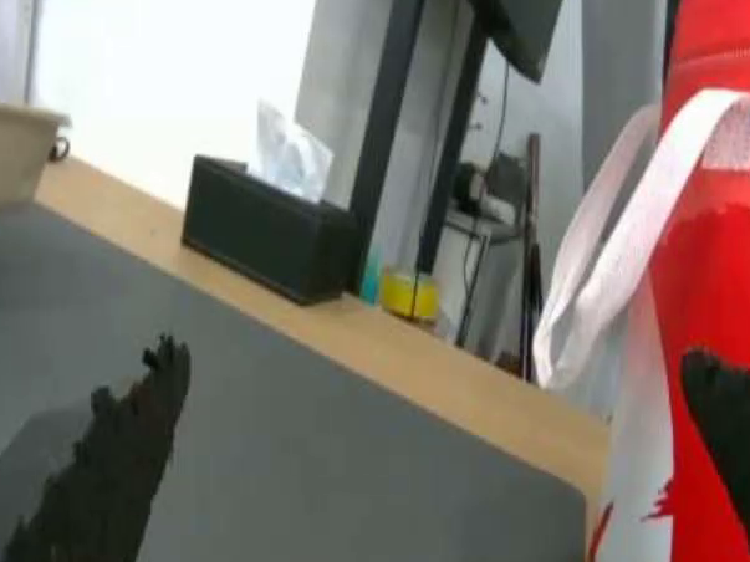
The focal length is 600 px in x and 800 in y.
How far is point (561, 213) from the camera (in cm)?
285.2
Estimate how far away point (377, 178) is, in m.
1.079
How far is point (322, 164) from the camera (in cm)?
85.3
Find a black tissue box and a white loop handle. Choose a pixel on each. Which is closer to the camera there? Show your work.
Black tissue box: pixel (287, 243), depth ~ 84.3 cm
White loop handle: pixel (714, 127), depth ~ 26.2 cm
Comparison: 26.2 < 84.3
Closer: white loop handle
